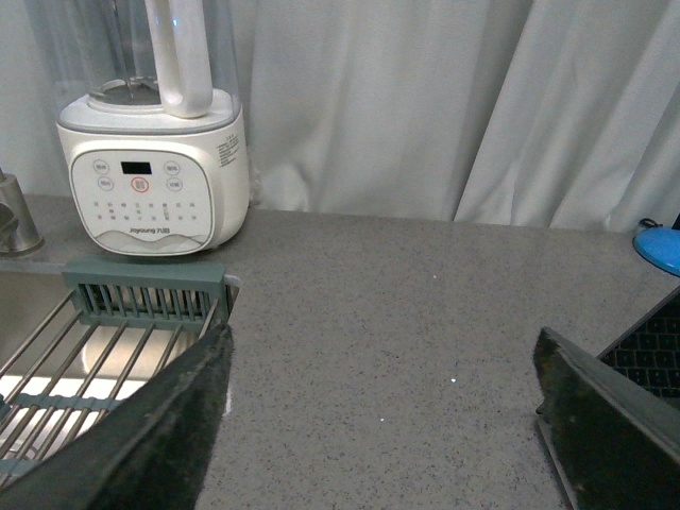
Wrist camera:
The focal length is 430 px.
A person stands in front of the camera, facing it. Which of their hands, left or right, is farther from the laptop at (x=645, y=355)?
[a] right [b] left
[a]
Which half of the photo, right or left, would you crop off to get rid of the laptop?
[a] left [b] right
[b]
